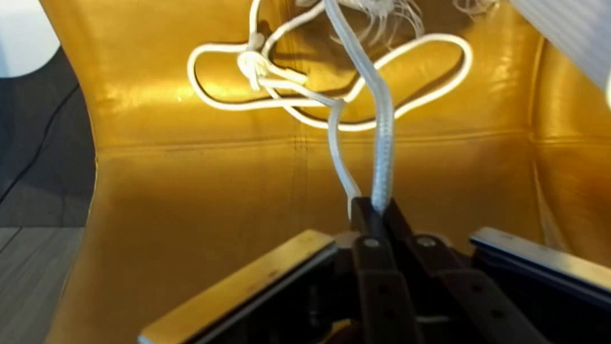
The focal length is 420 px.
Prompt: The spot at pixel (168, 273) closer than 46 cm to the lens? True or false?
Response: true

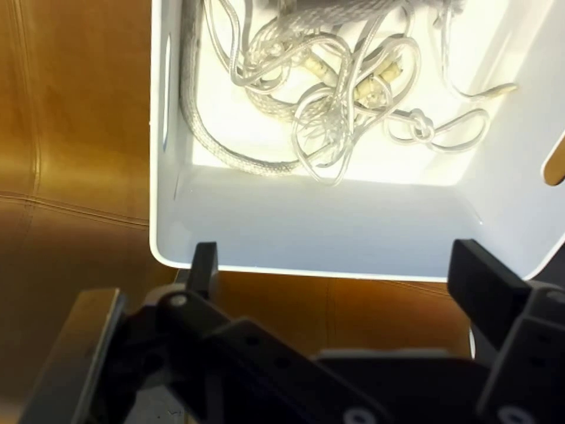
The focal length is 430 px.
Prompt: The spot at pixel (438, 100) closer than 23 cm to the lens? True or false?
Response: false

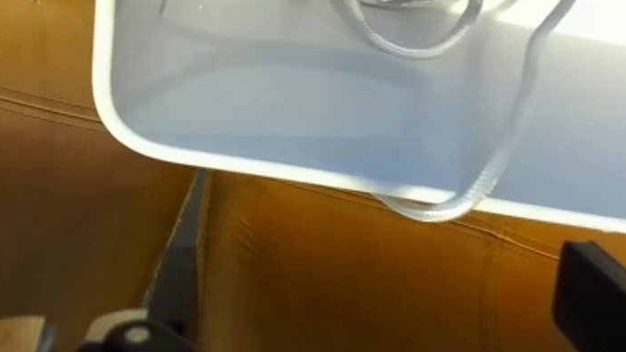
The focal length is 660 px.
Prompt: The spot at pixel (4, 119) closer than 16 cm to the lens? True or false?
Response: false

